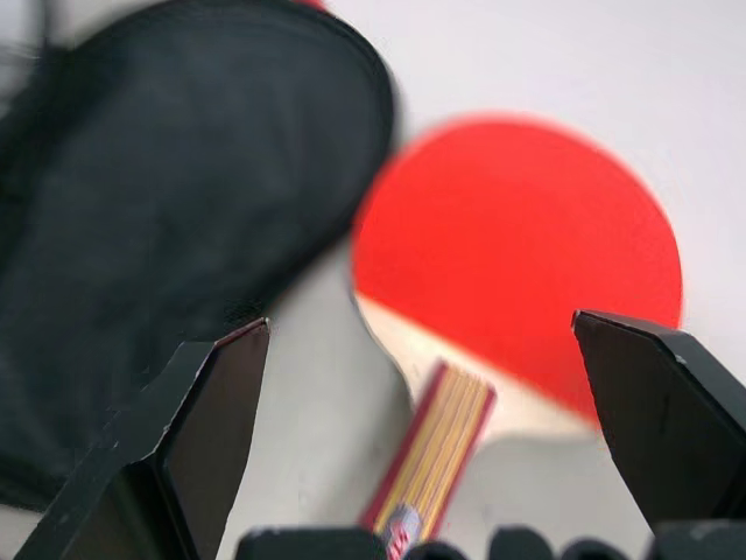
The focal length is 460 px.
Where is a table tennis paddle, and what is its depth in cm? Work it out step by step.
Pixel: (504, 224)
Opposite edges: (383, 170), (557, 436)
Apparent span = sqrt((557 - 383)^2 + (436 - 170)^2) = 318 px
True span: about 13.6 cm
Distance from the camera = focal length * true span / apparent span = 460 * 13.6 / 318 = 19.7 cm
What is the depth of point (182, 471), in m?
0.061
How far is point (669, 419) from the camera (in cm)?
7.2
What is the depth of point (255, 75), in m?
0.245
